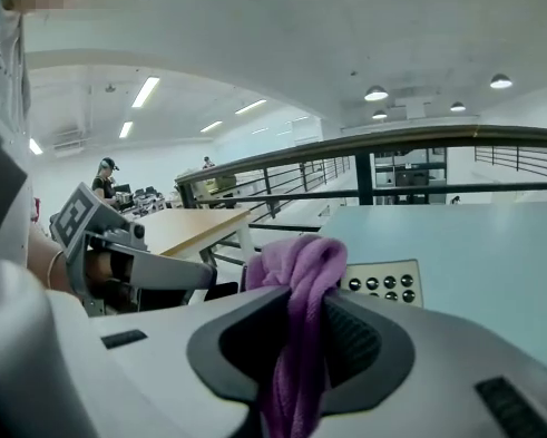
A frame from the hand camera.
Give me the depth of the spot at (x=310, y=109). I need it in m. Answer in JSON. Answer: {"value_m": 3.41}
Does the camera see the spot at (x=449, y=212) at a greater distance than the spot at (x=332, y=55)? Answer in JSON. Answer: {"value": false}
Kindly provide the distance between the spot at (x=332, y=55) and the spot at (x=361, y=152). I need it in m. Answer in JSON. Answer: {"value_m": 3.70}
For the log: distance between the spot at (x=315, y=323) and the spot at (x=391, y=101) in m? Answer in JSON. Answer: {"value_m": 6.73}
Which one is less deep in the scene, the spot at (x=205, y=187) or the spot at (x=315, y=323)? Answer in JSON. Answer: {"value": "spot at (x=315, y=323)"}
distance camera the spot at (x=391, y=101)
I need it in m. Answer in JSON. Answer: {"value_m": 3.95}
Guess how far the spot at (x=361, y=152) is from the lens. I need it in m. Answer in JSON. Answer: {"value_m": 0.55}
